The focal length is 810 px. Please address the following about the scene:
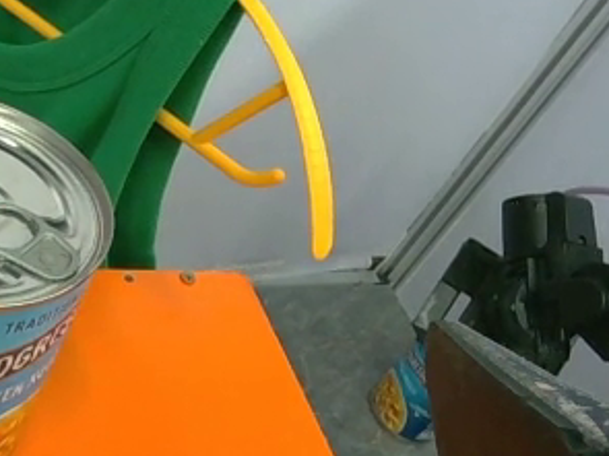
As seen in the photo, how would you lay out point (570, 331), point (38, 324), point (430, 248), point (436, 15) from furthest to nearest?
1. point (430, 248)
2. point (436, 15)
3. point (570, 331)
4. point (38, 324)

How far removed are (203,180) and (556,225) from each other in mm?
333

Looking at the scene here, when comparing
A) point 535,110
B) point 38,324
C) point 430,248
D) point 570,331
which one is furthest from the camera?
point 430,248

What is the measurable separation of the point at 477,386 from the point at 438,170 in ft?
2.998

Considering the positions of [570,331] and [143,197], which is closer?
[143,197]

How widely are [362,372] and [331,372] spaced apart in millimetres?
45

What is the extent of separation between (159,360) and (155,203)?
8.2 centimetres

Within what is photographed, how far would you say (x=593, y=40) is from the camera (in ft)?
3.021

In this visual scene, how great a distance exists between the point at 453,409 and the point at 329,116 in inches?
28.08

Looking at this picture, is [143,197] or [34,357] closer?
[34,357]

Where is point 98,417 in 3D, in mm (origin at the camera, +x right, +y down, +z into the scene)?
(-81, 75, 309)

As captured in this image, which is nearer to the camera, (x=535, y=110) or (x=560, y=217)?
(x=560, y=217)

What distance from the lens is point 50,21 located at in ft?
1.252

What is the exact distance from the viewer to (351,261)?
3.561 feet

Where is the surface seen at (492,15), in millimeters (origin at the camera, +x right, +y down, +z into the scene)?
(188, -215, 847)

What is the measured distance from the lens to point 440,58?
86.0 centimetres

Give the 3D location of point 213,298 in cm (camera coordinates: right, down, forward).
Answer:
(-4.5, 3.4, 39.1)

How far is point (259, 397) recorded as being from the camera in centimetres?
35.9

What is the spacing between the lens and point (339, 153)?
891 mm

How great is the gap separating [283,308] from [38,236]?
761 mm

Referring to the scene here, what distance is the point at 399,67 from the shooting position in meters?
0.834

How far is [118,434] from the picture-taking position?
1.013 feet

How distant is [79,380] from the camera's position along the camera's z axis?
1.041 feet
